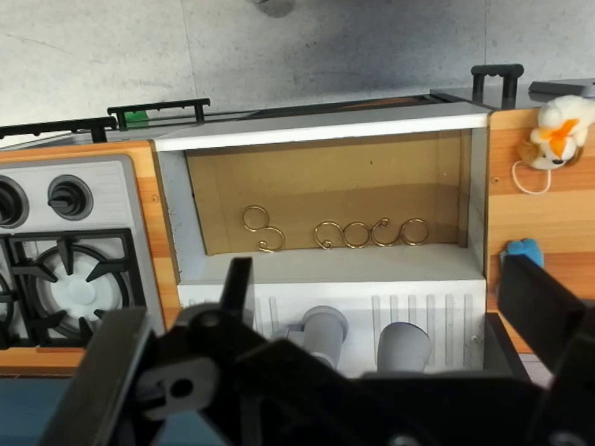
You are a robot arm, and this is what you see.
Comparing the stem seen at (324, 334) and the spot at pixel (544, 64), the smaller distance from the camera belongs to the stem seen at (324, 334).
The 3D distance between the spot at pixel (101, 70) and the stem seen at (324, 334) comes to 0.898 meters.
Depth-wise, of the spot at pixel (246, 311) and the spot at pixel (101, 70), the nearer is the spot at pixel (246, 311).
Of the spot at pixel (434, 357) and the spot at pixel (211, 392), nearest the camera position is the spot at pixel (211, 392).
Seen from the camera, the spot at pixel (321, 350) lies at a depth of 0.436 meters.
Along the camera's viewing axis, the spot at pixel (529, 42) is 0.886 meters out.
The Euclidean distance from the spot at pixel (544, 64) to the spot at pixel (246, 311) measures 0.973 meters.
